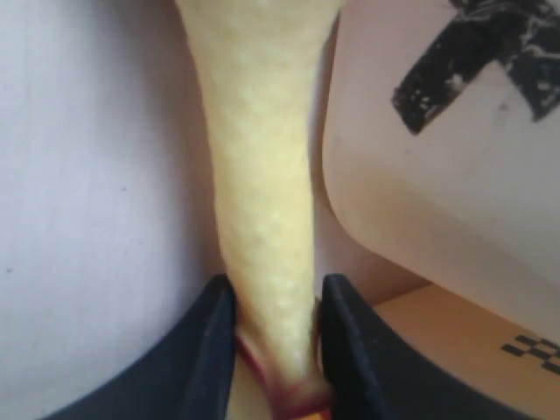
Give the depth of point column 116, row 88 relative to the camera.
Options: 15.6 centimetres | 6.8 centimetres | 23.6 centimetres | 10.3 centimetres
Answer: 10.3 centimetres
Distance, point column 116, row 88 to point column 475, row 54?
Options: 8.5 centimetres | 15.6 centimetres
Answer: 8.5 centimetres
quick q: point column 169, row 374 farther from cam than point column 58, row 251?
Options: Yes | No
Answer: No
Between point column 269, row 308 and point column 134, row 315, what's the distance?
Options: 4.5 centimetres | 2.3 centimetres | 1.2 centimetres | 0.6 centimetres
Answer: 4.5 centimetres
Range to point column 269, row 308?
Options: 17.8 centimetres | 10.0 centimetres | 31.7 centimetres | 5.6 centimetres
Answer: 10.0 centimetres
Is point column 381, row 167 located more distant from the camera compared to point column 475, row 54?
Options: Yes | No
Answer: Yes
